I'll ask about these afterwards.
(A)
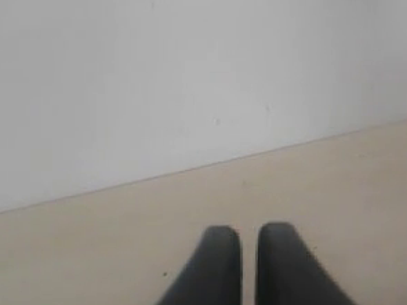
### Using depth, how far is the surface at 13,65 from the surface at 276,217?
Around 28.2 centimetres.

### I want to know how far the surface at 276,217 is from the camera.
Around 58.4 centimetres.

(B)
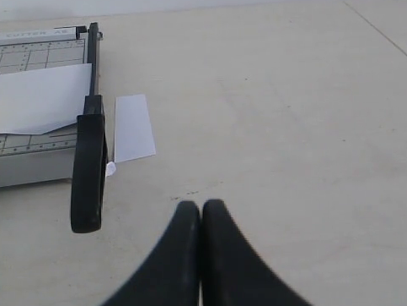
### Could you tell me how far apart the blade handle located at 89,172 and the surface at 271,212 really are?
Around 15.1 centimetres.

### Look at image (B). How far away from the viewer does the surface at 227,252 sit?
Around 9.0 centimetres.

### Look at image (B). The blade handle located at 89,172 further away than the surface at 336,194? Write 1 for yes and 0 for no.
0

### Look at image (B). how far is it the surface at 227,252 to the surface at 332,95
Around 41.5 centimetres.

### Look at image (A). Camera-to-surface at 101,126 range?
Around 66.8 centimetres.

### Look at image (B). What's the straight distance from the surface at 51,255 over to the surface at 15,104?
Around 15.7 centimetres.

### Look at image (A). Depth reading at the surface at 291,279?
Around 9.3 centimetres.

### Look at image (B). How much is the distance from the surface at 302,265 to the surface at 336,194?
Around 7.9 centimetres.

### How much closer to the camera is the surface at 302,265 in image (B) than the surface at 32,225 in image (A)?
33.4 centimetres.

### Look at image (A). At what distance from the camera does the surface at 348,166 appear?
Around 64.1 centimetres.

